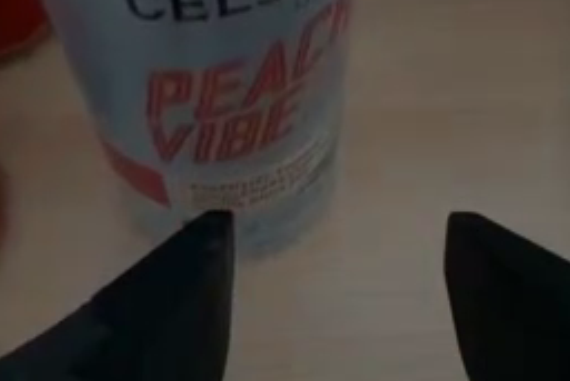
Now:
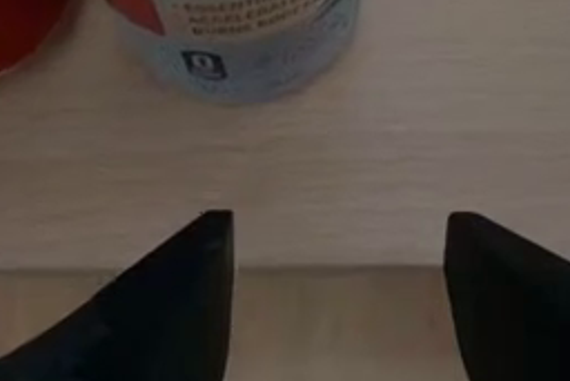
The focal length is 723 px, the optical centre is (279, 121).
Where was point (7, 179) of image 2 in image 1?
out of view
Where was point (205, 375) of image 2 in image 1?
on the gripper
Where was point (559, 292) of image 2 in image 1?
on the gripper
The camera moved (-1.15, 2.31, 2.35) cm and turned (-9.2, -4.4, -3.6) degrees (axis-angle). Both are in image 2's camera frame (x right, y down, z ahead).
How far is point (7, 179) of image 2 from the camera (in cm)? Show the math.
Match in image 1: out of view, so can't triangulate
Estimated depth ≈ 16.2 cm
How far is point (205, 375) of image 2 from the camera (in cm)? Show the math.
Match in image 1: it moves with the camera, so can't triangulate
Estimated depth ≈ 8.5 cm
